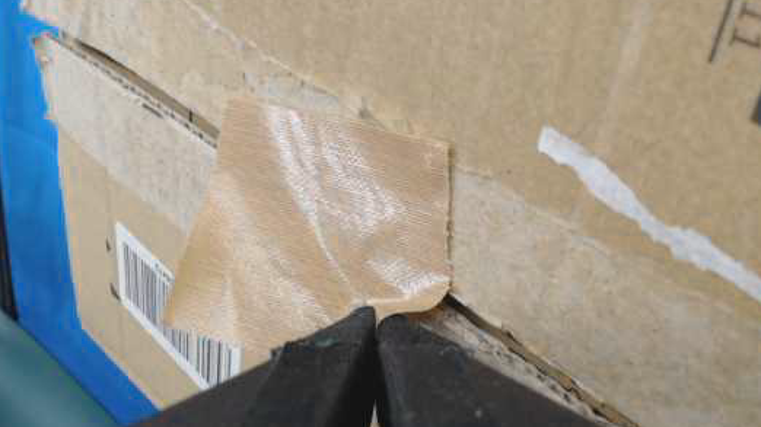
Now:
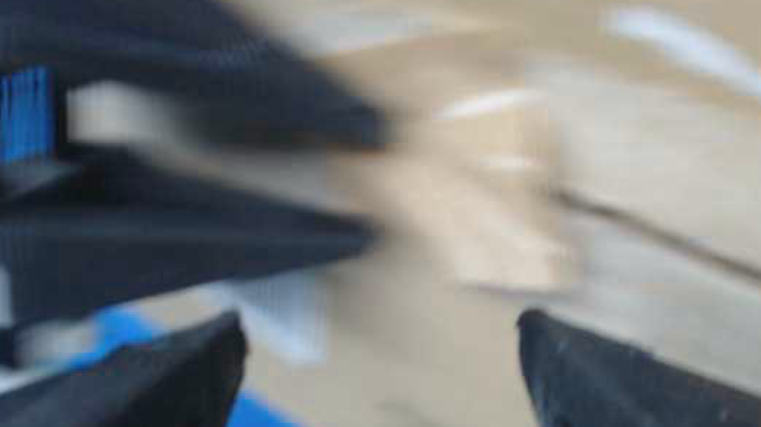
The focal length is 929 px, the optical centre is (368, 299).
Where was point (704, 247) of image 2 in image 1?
[562, 371]
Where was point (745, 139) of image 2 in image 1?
[604, 266]
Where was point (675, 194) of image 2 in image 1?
[537, 311]
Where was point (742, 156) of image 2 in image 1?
[601, 284]
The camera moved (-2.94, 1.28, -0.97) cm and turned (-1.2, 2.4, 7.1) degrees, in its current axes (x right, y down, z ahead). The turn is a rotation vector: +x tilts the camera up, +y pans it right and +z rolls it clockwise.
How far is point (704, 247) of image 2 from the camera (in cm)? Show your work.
In image 1: (562, 371)
Lens distortion: small
With the camera's turn undone = (562, 371) rotated by (1.2, -2.4, -7.1) degrees = (528, 329)
Shift in x = 528 - 704 = -176 px
Pixels from centre = 528 - 368 = 160 px
Depth = (focal length * move right - pixels from centre * move ahead) / shift = (929 * (-2.94) - 160 * (-0.97)) / (-176) = (-2731.26 - (-155.2)) / (-176) = -2576.06 / (-176) = 14.6 cm
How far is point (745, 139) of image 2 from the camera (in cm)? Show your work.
In image 1: (604, 266)
Lens distortion: small
With the camera's turn undone = (604, 266) rotated by (1.2, -2.4, -7.1) degrees = (556, 221)
Shift in x = 556 - 745 = -189 px
Pixels from centre = 556 - 368 = 188 px
Depth = (focal length * move right - pixels from centre * move ahead) / shift = (929 * (-2.94) - 188 * (-0.97)) / (-189) = (-2731.26 - (-182.36)) / (-189) = -2548.9 / (-189) = 13.5 cm
